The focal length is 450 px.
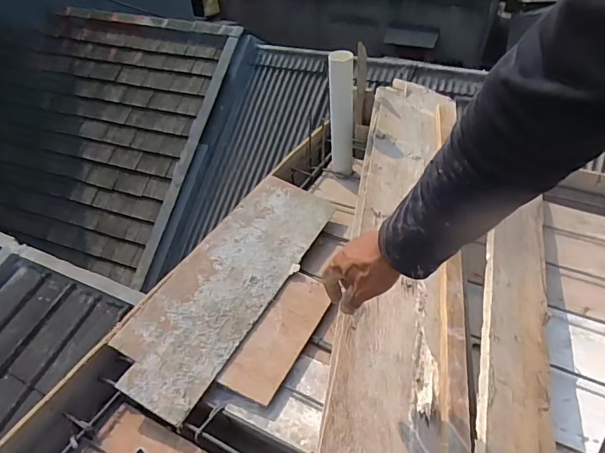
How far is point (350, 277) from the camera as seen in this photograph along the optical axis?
54.4 cm

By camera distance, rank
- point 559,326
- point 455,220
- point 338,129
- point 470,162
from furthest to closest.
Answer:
point 338,129 > point 559,326 > point 455,220 > point 470,162

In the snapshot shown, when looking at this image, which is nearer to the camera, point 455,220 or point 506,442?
point 455,220

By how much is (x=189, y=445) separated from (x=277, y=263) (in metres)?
0.421

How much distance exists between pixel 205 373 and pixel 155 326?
141 millimetres

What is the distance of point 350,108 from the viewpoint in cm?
137.0

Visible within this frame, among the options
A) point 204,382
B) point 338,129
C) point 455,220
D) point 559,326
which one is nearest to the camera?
point 455,220

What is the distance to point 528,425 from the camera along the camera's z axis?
0.680 meters

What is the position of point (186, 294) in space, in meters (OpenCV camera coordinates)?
(-0.247, 0.145, 0.963)

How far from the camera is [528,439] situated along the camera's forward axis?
2.189ft

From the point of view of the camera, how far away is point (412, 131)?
1213mm

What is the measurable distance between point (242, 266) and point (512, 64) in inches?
31.18

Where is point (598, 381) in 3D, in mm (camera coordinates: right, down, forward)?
(565, 296, 860)

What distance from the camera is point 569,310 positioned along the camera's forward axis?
100.7cm

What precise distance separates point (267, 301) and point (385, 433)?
1.372ft

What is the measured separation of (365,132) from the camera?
1460mm

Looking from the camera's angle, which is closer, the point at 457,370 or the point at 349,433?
the point at 349,433

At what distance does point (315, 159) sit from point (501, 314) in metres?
0.801

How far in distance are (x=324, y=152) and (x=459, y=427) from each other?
0.953 meters

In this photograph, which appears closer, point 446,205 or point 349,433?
point 446,205

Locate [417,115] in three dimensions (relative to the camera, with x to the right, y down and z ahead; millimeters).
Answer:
(327, -316, 1283)

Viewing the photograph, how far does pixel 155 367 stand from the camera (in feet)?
2.802

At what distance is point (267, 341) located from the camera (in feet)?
3.029
